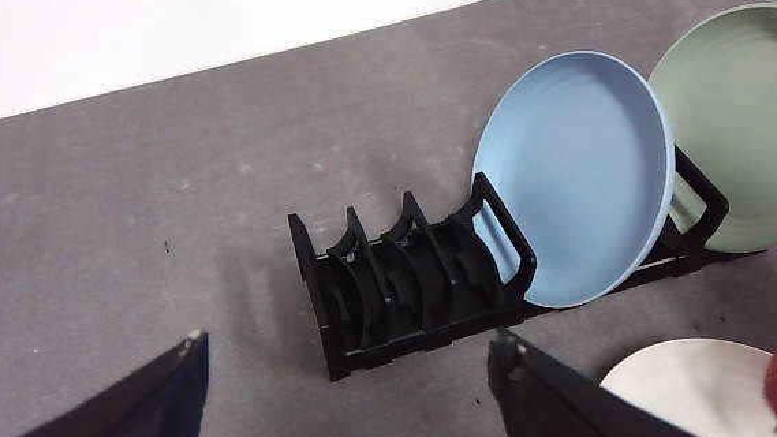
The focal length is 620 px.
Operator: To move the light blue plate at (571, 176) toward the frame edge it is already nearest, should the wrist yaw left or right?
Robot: left
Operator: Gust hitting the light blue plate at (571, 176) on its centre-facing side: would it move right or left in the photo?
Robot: right
